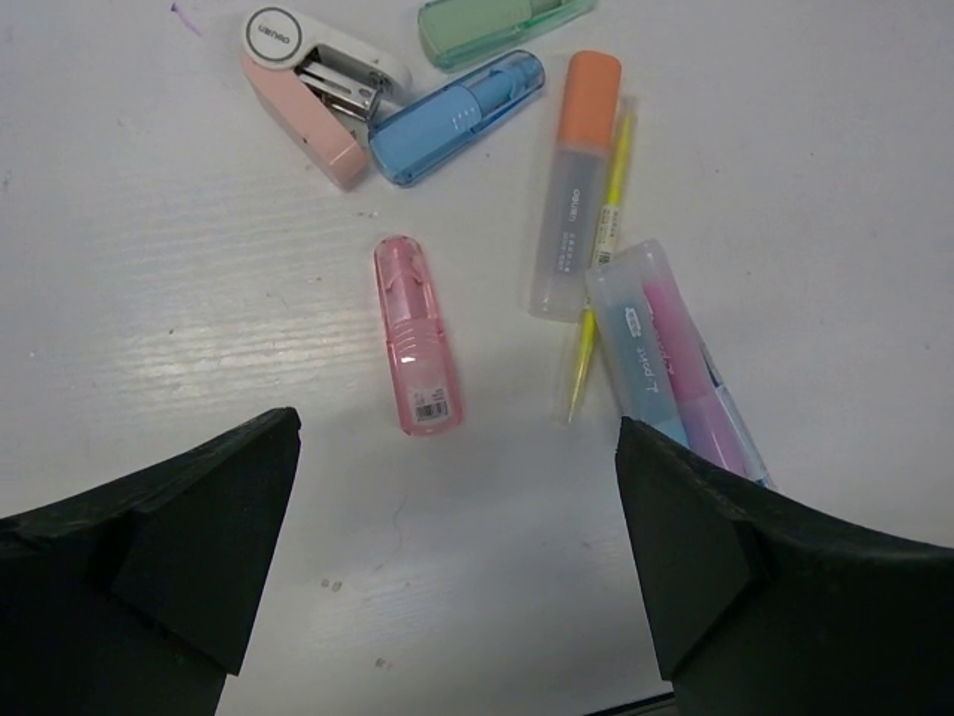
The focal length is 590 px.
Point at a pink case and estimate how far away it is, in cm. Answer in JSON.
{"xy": [416, 336], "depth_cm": 24.3}
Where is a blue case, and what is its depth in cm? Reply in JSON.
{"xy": [455, 117], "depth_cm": 24.6}
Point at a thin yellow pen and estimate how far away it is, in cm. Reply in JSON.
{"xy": [601, 254], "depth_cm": 26.5}
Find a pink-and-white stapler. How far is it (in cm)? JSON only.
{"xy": [313, 82], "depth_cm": 23.2}
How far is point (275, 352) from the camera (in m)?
0.25
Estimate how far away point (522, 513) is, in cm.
26.1
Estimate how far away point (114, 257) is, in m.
0.24
